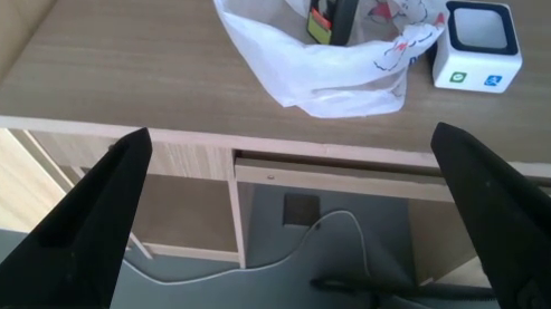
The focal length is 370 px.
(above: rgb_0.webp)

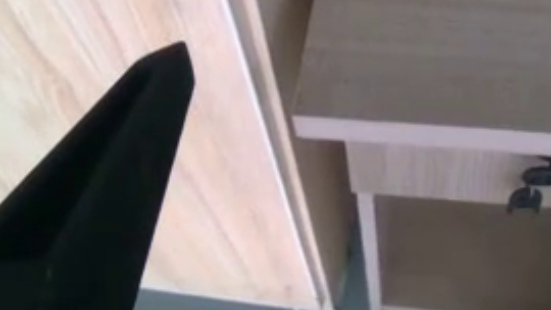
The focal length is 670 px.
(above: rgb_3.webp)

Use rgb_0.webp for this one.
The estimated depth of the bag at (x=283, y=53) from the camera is 38 cm.
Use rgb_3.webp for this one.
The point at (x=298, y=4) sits 50 cm from the camera.
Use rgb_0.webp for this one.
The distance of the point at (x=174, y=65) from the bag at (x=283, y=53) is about 19 cm.
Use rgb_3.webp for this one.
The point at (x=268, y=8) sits 43 cm from the camera.
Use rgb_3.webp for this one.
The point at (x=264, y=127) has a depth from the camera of 52 cm.
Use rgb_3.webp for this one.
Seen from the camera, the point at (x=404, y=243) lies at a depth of 98 cm.
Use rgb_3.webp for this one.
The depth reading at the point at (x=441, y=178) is 49 cm.
